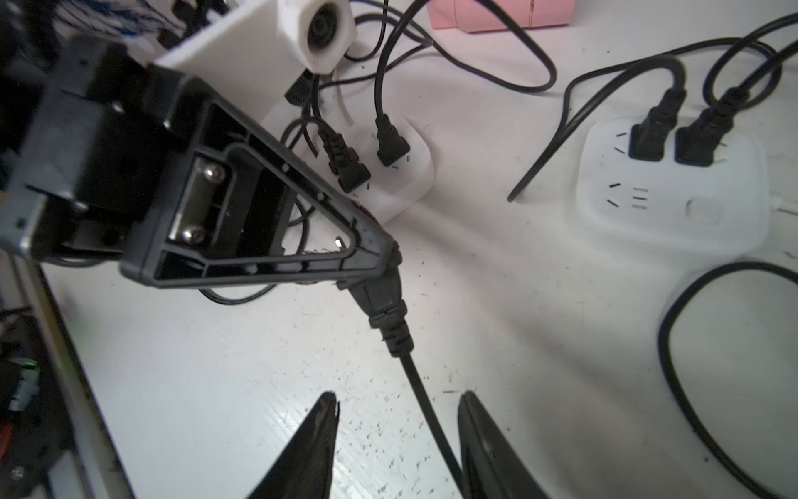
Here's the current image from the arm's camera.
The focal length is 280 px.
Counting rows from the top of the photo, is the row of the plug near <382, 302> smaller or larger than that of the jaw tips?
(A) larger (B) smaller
B
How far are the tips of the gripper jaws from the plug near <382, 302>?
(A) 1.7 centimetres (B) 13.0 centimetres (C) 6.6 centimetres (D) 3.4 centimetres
D
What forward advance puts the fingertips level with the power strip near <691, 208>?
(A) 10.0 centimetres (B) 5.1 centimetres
A
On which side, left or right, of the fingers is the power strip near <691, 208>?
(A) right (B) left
A
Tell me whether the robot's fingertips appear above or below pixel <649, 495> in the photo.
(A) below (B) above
B
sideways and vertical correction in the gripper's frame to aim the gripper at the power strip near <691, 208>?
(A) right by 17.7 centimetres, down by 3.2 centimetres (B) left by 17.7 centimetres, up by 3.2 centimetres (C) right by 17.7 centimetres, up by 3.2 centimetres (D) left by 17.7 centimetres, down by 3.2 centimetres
C
